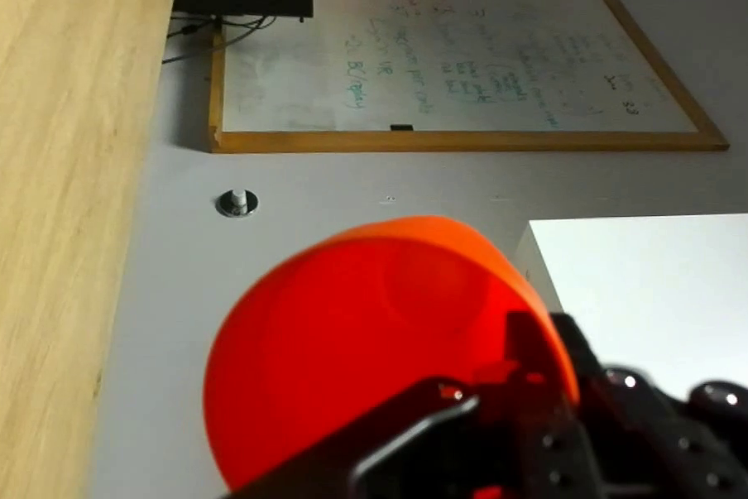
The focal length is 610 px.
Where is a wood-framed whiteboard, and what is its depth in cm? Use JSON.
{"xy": [405, 74], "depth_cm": 131.9}
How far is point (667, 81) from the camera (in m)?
1.374
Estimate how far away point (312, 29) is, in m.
1.398
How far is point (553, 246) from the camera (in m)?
0.743
